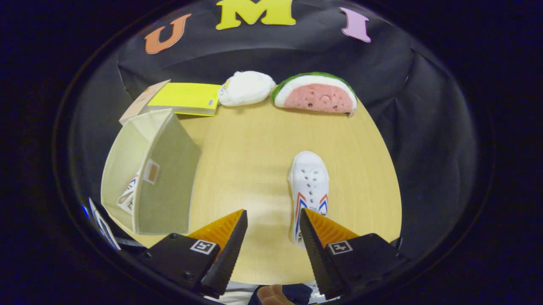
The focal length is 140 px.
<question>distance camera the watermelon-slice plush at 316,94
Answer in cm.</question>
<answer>37 centimeters</answer>
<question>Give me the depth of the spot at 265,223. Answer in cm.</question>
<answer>25 centimeters</answer>
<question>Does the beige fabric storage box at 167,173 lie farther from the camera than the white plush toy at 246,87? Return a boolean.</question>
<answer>false</answer>
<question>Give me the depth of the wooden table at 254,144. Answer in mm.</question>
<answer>366 millimeters</answer>
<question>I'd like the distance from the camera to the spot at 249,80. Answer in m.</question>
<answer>0.37 meters</answer>
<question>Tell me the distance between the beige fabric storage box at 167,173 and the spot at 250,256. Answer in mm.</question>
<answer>260 millimeters</answer>
